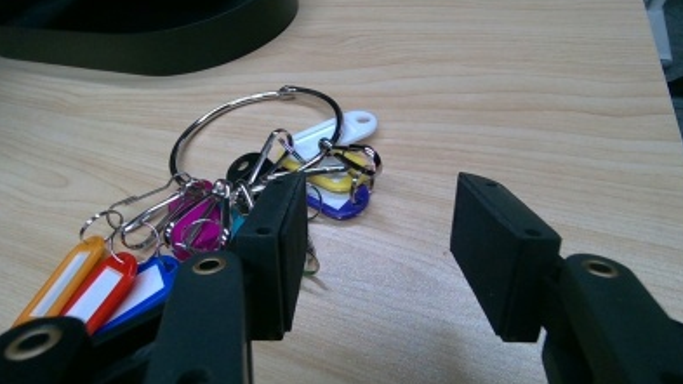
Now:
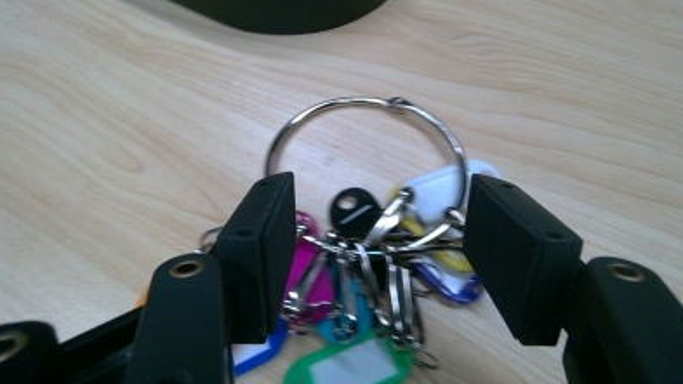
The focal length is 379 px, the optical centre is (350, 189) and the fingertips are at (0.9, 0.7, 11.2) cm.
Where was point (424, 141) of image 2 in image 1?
[313, 113]
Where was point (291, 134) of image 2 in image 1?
[197, 132]
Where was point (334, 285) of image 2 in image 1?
[224, 220]
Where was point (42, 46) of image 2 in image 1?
out of view
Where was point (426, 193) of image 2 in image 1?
[307, 140]
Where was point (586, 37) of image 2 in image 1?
[449, 18]
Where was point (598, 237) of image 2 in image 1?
[474, 145]
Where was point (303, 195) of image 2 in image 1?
[208, 172]
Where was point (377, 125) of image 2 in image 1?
[273, 111]
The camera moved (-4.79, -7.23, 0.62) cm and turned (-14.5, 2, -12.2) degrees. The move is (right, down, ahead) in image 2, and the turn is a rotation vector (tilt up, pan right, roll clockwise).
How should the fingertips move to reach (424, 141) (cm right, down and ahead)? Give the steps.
Match in image 1: (313, 113)
Lens distortion: small
With the camera's turn undone = (313, 113) rotated by (14.5, -2, 12.2) degrees = (325, -3)
Shift in y = -3 - 141 = -144 px
Pixels from centre = -3 - 189 = -192 px
Depth = (focal length * move down - pixels from centre * move ahead) / shift = (379 * (-7.23) - (-192) * 0.62) / (-144) = (-2740.17 - (-119.04)) / (-144) = -2621.13 / (-144) = 18.2 cm
Right of the camera = (x - centre x) * depth / focal length = (424 - 350) * 18.2 / 379 = 3.6 cm
Down from the camera = (y - centre y) * depth / focal length = (141 - 189) * 18.2 / 379 = -2.3 cm
From the fingertips = (right, down, depth) - fingertips = (3.6, -2.3, 18.2) - (0.9, 0.7, 11.2) = (2.7, -3.0, 7.0) cm
Is that point where the fingertips would close? no
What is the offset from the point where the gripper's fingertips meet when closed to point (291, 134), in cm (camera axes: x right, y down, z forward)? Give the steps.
Match in image 1: (197, 132)
Lens distortion: small
With the camera's turn undone = (197, 132) rotated by (14.5, -2, 12.2) degrees = (195, -10)
Shift in y = -10 - 134 = -144 px
Pixels from centre = -10 - 189 = -199 px
Depth = (focal length * move down - pixels from centre * move ahead) / shift = (379 * (-7.23) - (-199) * 0.62) / (-144) = (-2740.17 - (-123.38)) / (-144) = -2616.79 / (-144) = 18.2 cm
Right of the camera = (x - centre x) * depth / focal length = (291 - 350) * 18.2 / 379 = -2.8 cm
Down from the camera = (y - centre y) * depth / focal length = (134 - 189) * 18.2 / 379 = -2.6 cm
From the fingertips = (right, down, depth) - fingertips = (-2.8, -2.6, 18.2) - (0.9, 0.7, 11.2) = (-3.7, -3.3, 7.0) cm
Is that point where the fingertips would close? no
